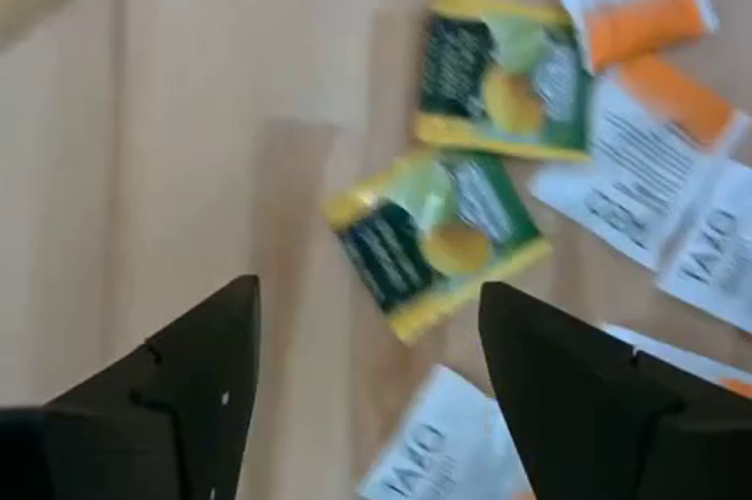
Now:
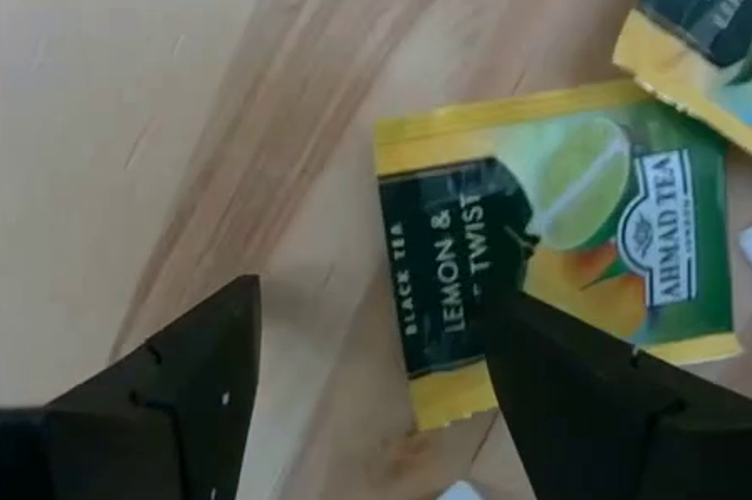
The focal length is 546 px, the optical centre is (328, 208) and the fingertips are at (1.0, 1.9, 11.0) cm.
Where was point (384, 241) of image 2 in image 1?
[349, 256]
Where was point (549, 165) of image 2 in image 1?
[413, 193]
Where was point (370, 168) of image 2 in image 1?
[330, 224]
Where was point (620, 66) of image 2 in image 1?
[424, 139]
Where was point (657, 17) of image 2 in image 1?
[432, 112]
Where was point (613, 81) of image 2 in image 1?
[425, 148]
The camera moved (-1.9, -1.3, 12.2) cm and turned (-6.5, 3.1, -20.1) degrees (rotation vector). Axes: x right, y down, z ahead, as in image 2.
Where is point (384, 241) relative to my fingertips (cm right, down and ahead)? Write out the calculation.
In image 1: (349, 256)
Lens distortion: small
Without the rotation = (349, 256) rotated by (6.5, -3.1, 20.1) degrees = (313, 194)
Disparity in x = 313 - 384 = -71 px
Pixels from centre = 313 - 328 = -15 px
Depth = (focal length · move right - pixels from centre · move ahead) / disparity = (546 · (-1.9) - (-15) · 12.2) / (-71) = (-1037.4 - (-183)) / (-71) = -854.4 / (-71) = 12.0 cm
Right of the camera = (x - centre x) · depth / focal length = (384 - 328) · 12.0 / 546 = 1.2 cm
Down from the camera = (y - centre y) · depth / focal length = (241 - 208) · 12.0 / 546 = 0.7 cm
Offset = (right, down, depth) - fingertips = (1.2, 0.7, 12.0) - (1.0, 1.9, 11.0) = (0.2, -1.2, 1.0) cm
If I closed now, would that point be between the fingertips? maybe
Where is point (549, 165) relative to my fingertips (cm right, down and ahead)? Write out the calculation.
In image 1: (413, 193)
Lens distortion: small
Without the rotation = (413, 193) rotated by (6.5, -3.1, 20.1) degrees = (395, 157)
Disparity in x = 395 - 549 = -154 px
Pixels from centre = 395 - 328 = 67 px
Depth = (focal length · move right - pixels from centre · move ahead) / disparity = (546 · (-1.9) - 67 · 12.2) / (-154) = (-1037.4 - 817.4) / (-154) = -1854.8 / (-154) = 12.0 cm
Right of the camera = (x - centre x) · depth / focal length = (549 - 328) · 12.0 / 546 = 4.9 cm
Down from the camera = (y - centre y) · depth / focal length = (165 - 208) · 12.0 / 546 = -0.9 cm
Offset = (right, down, depth) - fingertips = (4.9, -0.9, 12.0) - (1.0, 1.9, 11.0) = (3.9, -2.8, 1.0) cm
If I closed now, would that point be between the fingertips? no
